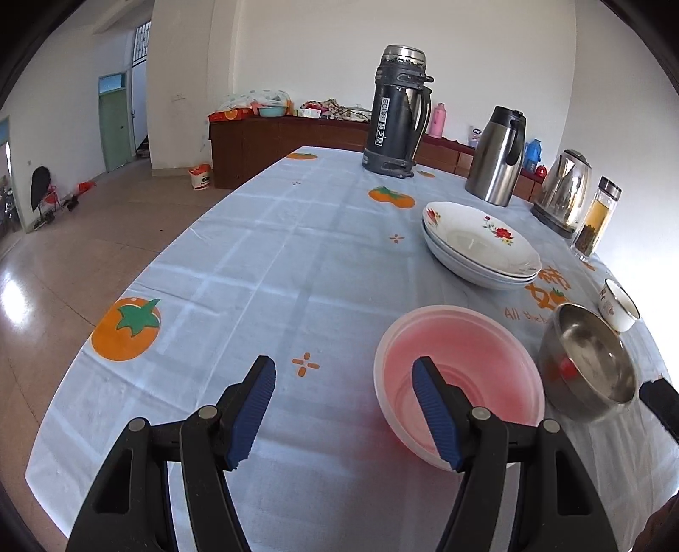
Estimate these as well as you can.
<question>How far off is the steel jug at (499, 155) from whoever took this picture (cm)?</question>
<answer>47.9</answer>
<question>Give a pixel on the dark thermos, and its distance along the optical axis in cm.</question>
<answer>(397, 115), 47.0 centimeters</answer>
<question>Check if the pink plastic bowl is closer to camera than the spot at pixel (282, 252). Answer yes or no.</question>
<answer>yes</answer>
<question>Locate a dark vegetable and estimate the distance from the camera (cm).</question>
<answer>no dark vegetable visible</answer>
